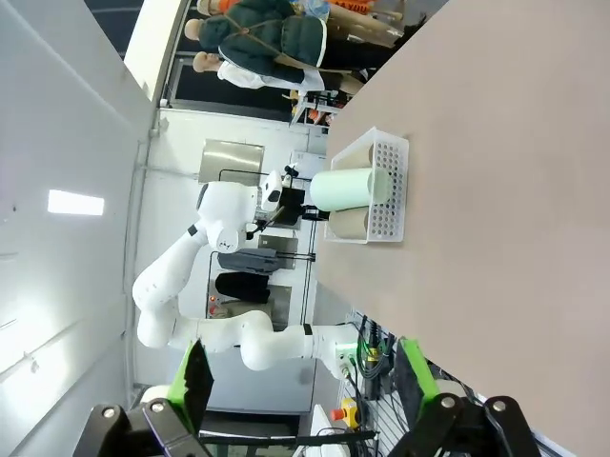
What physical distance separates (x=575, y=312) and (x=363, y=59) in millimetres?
2118

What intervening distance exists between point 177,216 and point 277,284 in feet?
5.033

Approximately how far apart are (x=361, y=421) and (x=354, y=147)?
788 mm

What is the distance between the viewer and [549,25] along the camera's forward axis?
0.847 feet

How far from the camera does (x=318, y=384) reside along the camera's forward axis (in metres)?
4.046

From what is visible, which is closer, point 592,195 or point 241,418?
point 592,195

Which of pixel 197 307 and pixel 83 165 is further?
pixel 197 307

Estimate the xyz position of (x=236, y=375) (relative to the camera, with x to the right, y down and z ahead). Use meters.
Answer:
(-0.887, 1.715, 4.113)

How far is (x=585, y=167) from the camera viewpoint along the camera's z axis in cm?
23.9

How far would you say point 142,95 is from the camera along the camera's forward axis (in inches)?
132.91

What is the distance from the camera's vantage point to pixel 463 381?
1.268 feet

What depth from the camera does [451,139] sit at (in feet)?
1.551

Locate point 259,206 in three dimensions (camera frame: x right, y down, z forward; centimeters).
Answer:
(-10.2, -7.5, 74.5)

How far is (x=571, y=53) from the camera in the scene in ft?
0.780

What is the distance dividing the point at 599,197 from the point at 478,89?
0.248 meters

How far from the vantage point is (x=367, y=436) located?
0.732 meters

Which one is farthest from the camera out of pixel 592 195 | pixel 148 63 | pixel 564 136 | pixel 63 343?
pixel 148 63

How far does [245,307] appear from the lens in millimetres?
4185

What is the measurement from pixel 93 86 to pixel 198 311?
2.878m

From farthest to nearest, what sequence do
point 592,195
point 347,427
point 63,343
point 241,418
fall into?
point 241,418 > point 63,343 > point 347,427 > point 592,195

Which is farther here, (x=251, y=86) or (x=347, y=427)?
(x=251, y=86)

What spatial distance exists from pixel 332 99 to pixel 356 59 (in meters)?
1.093

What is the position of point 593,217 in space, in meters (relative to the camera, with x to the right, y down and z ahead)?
(0.254, -0.021, 0.231)
